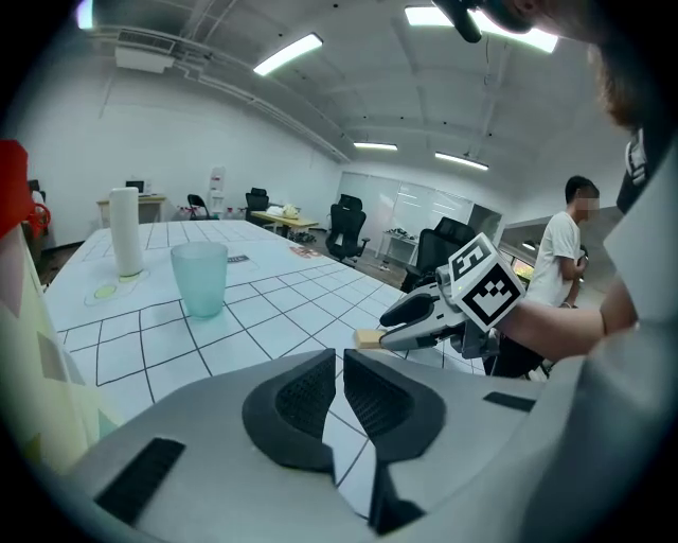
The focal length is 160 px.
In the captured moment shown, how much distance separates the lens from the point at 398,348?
20.0 cm

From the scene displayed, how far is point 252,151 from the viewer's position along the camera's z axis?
2.75 meters

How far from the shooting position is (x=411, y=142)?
3.90 metres

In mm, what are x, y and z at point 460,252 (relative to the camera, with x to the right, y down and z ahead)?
(160, -24, 184)

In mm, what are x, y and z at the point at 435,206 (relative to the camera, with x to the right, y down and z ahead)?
(2744, -1856, 4007)

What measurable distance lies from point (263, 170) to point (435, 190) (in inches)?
180.83

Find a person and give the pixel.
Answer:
(561, 265)

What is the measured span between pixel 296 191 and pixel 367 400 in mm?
4838

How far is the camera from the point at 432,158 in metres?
3.75

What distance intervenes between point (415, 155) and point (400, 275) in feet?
12.17

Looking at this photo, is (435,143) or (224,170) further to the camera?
(435,143)

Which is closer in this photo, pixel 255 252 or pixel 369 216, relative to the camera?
pixel 255 252

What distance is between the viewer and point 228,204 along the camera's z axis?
282.4 centimetres

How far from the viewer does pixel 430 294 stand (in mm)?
225

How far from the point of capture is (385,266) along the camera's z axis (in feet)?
12.69

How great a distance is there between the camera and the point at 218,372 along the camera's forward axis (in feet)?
0.43

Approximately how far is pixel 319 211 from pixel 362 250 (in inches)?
133.60

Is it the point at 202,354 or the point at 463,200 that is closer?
the point at 202,354
